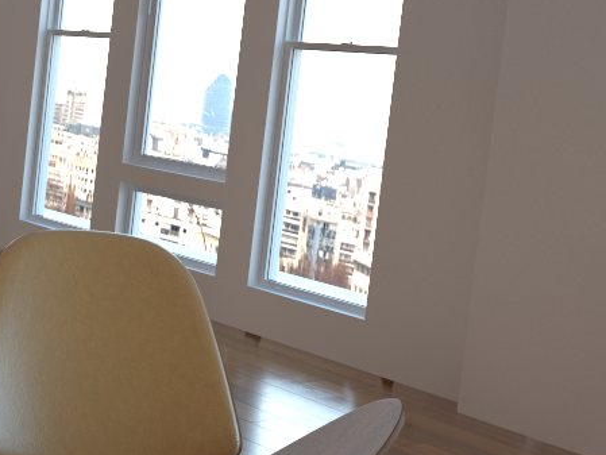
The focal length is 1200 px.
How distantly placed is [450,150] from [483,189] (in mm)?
222

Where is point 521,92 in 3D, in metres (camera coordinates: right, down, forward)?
(0.77, -0.48, 4.30)

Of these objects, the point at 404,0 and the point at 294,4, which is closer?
the point at 404,0

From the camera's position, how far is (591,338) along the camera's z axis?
4096 mm

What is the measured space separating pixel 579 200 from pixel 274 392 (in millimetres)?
1288

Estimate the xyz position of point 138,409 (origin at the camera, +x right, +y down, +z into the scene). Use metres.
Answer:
(-0.33, 0.36, 2.40)

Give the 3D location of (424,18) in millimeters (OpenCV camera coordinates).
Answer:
(483, -836, 4787)

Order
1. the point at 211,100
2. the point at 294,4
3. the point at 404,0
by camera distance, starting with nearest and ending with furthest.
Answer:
the point at 404,0
the point at 294,4
the point at 211,100

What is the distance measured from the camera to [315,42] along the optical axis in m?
5.39

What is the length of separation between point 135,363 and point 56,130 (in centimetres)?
463

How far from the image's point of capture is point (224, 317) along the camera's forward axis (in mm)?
5632

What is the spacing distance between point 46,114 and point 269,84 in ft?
6.62

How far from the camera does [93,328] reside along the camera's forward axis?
2436 mm

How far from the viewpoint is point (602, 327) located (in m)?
4.07

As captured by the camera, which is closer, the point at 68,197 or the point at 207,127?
the point at 207,127

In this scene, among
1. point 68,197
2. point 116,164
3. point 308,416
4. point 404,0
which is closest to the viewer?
point 308,416

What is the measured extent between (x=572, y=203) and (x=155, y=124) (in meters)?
2.66

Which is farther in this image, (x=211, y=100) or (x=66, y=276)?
(x=211, y=100)

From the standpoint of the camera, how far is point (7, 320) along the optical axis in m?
2.33

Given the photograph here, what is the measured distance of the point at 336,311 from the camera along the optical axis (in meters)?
5.12

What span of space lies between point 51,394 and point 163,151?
3857 mm

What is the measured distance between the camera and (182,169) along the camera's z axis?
5.97m

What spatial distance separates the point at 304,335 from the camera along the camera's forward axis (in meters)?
5.25
